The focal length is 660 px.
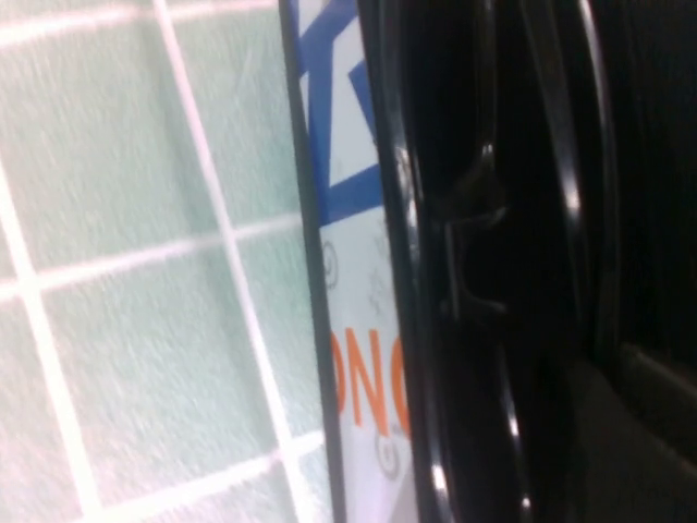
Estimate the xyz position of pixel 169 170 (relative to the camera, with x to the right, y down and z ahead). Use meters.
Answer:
(-0.035, -0.021, 0.133)

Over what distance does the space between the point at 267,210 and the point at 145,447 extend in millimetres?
53

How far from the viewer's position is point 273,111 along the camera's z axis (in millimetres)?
141

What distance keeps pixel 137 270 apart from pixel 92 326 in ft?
0.044

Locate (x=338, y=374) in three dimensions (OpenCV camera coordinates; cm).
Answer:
(-0.2, 2.0, 13.6)

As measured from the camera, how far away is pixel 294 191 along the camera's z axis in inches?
5.58

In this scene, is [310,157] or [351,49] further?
[310,157]

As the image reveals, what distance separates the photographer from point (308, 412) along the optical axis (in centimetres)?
14.0

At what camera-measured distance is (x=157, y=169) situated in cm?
13.2

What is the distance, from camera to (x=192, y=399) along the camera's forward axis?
131 millimetres

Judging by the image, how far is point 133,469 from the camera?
0.415 ft

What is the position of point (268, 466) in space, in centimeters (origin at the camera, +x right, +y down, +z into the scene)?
(-1.6, 3.9, 13.6)

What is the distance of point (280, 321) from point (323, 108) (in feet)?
0.146

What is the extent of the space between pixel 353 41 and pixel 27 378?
0.084 m

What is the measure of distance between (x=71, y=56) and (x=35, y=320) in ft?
0.167

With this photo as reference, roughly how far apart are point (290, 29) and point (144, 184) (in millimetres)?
45

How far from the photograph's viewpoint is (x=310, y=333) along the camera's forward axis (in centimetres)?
14.1

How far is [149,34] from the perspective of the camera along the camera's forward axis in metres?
0.133

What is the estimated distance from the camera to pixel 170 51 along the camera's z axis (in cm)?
13.4
